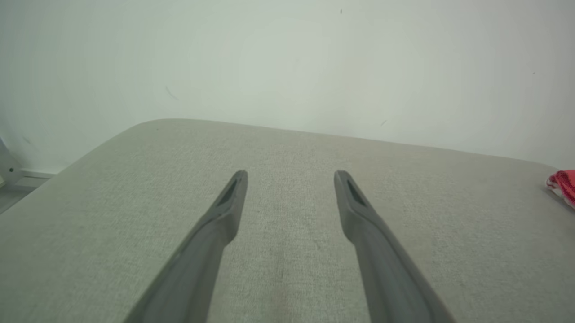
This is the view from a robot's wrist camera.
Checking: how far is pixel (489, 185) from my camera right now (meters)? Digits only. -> 0.338
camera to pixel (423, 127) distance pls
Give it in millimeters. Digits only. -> 608
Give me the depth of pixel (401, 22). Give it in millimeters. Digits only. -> 481
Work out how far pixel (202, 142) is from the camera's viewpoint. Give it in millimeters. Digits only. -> 364
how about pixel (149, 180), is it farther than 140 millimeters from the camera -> yes
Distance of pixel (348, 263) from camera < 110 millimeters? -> no
